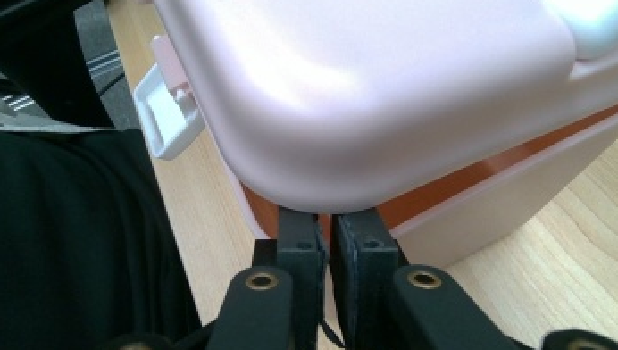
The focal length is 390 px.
Depth of the spot at pixel (77, 188) from the viewer?

about 25.5 cm

Please report the distance between the lens and the spot at pixel (195, 297).

about 23.2 cm

Give me the range from the camera to the spot at pixel (90, 291).

about 21.6 cm

I want the depth gap: how far behind the spot at pixel (318, 161) is the spot at pixel (563, 325)?

about 13.5 cm

Is the spot at pixel (65, 136) more remote from the camera than the spot at pixel (420, 297)? Reply YES or NO.

YES

